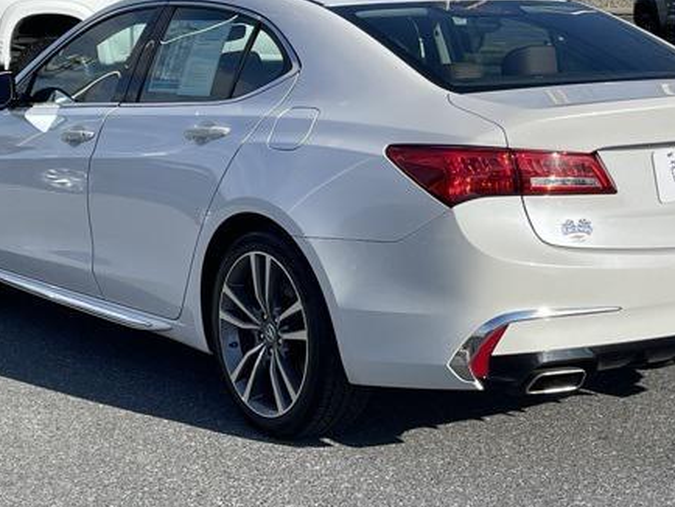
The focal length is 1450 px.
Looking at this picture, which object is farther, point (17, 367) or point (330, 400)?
point (17, 367)

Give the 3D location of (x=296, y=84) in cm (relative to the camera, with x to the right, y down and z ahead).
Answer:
(-14, -59, 504)

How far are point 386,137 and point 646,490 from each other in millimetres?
1357

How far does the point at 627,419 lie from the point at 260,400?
4.32 ft

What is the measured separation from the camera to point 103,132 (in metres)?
5.77

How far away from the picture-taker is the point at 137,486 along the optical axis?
460cm

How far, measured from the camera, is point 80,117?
597cm

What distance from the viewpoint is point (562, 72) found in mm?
5006

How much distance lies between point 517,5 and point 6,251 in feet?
8.29

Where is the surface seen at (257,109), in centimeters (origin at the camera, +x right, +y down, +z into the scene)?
(-28, -51, 509)

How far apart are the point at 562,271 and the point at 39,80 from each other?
308 centimetres

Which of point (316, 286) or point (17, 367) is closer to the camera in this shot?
point (316, 286)

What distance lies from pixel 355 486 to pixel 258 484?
31cm

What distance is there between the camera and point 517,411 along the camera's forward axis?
531cm

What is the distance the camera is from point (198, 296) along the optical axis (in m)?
5.29

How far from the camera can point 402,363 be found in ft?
14.9

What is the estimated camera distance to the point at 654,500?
14.4 feet

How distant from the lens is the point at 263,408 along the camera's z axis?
5.09 meters

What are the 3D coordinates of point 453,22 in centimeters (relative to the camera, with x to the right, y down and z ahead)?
(43, -85, 533)

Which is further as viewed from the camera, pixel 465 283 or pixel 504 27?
pixel 504 27

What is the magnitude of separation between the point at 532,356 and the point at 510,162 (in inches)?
23.3
